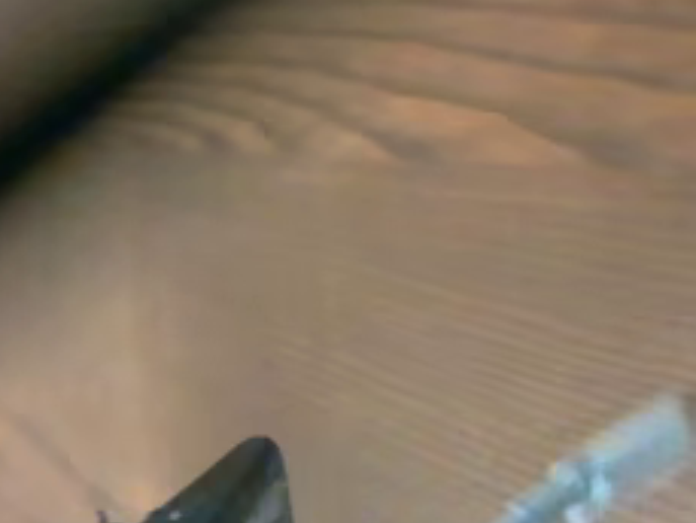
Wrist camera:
**Can you see whether point (x=363, y=381) or point (x=50, y=187) is farther from the camera?**
point (x=50, y=187)

**Can you tell how far point (x=326, y=114) is from the camera? (Unit: millimetres) No need to be exact.**
353

**Report the depth value at point (x=217, y=247). (Unit: millimetres) No need to be exact.**
436

**Are the camera and point (x=578, y=156) separated by more than 500 millimeters? Yes or no?**
No.

**So how far away from us is point (x=545, y=19) in this picture? (Unit: millimetres) No need to be exact.**
255

